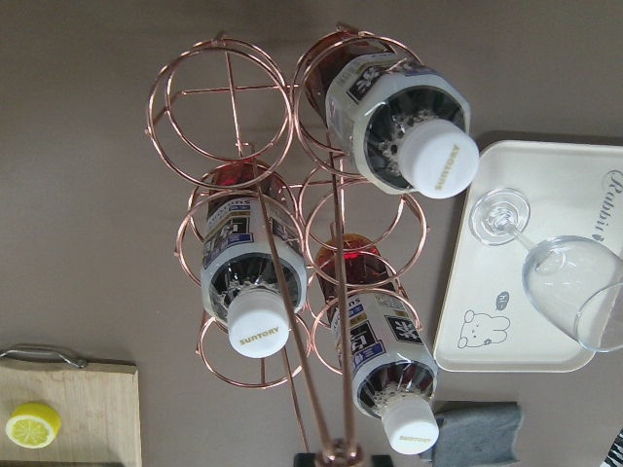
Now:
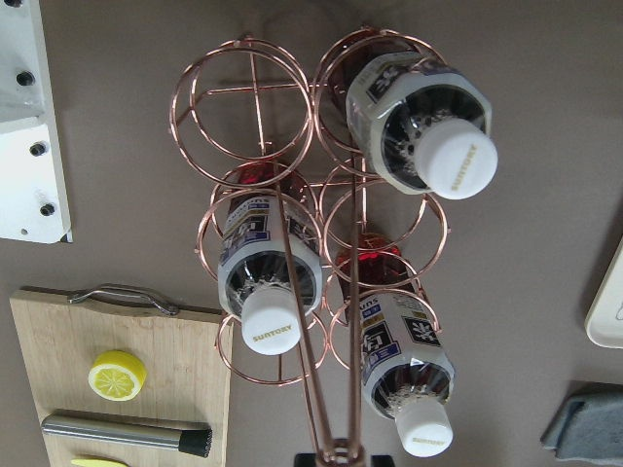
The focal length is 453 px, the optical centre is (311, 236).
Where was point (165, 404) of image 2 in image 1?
[81, 448]
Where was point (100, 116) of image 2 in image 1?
[7, 206]
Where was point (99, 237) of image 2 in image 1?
[12, 304]
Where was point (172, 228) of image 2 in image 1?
[76, 293]
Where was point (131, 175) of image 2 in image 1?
[37, 252]
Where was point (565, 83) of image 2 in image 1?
hidden
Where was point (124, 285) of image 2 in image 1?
[36, 344]
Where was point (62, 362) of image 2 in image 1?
out of view
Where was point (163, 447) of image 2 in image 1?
out of view
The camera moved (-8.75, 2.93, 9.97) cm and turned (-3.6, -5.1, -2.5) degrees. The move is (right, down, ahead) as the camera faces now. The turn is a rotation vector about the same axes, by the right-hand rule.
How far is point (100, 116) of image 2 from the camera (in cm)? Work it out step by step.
Same point in image 1: (7, 206)
Lens distortion: small
Without the rotation = (7, 206) rotated by (3.6, 5.1, 2.5) degrees = (63, 168)
Parallax in y = 168 - 116 = 52 px
Pixels from centre = 168 - 236 = -68 px
Depth = (focal length × move down - pixels from centre × move ahead) / parallax = (453 × 2.93 - (-68) × 9.97) / 52 = (1327.29 - (-677.96)) / 52 = 2005.25 / 52 = 38.6 cm
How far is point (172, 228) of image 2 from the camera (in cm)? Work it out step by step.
Same point in image 1: (76, 293)
Lens distortion: small
Without the rotation = (76, 293) rotated by (3.6, 5.1, 2.5) degrees = (125, 254)
Parallax in x = 125 - 172 = -47 px
Pixels from centre = 125 - 311 = -186 px
Depth = (focal length × move right - pixels from centre × move ahead) / parallax = (453 × (-8.75) - (-186) × 9.97) / (-47) = (-3963.75 - (-1854.42)) / (-47) = -2109.33 / (-47) = 44.9 cm
